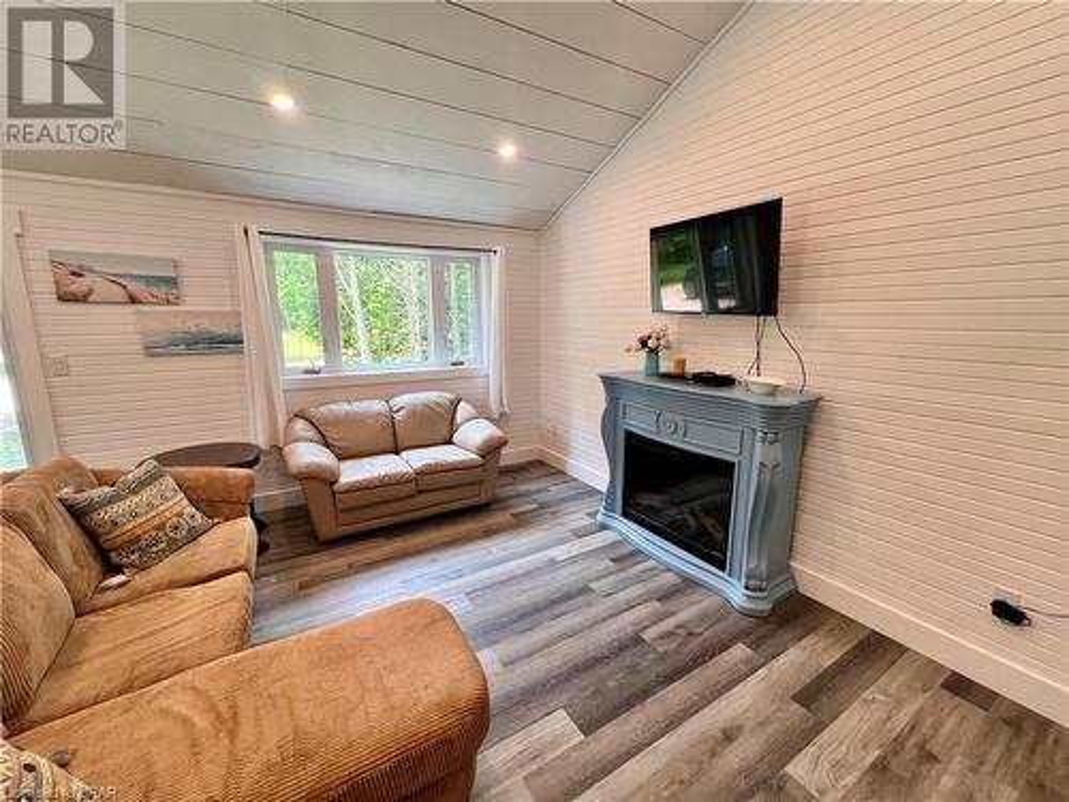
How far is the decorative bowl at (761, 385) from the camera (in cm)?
220.1
